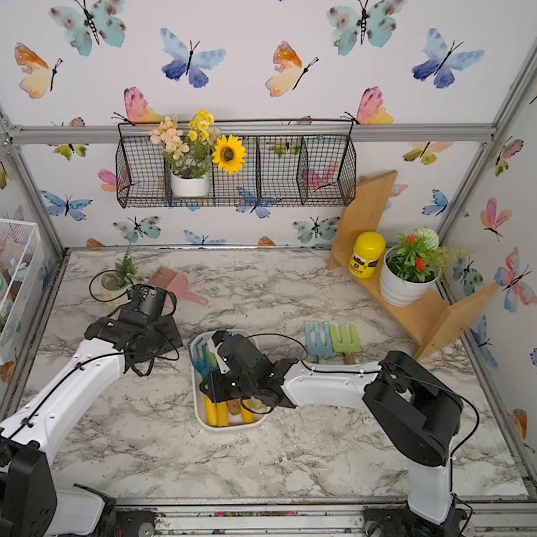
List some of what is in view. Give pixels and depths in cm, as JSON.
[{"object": "yellow jar", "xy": [369, 246], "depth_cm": 99.5}, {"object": "wooden corner shelf", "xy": [426, 325], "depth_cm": 95.6}, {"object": "white pot red flowers", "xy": [411, 265], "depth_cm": 88.5}]
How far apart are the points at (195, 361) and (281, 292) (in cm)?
35.3
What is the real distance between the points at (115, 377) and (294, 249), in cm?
83.5
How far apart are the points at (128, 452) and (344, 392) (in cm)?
52.2
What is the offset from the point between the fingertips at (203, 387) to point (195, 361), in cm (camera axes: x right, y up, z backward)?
-1.8, 5.7, -1.5
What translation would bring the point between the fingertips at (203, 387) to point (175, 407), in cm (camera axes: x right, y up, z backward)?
-6.4, -5.0, -1.4
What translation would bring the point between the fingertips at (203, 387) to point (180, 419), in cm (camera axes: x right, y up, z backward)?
-5.1, -7.1, 0.6
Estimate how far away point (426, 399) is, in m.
0.527
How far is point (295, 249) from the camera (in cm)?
126.0
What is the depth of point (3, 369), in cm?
98.7
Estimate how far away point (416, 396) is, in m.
0.545
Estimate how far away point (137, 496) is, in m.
0.800
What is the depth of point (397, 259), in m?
0.920
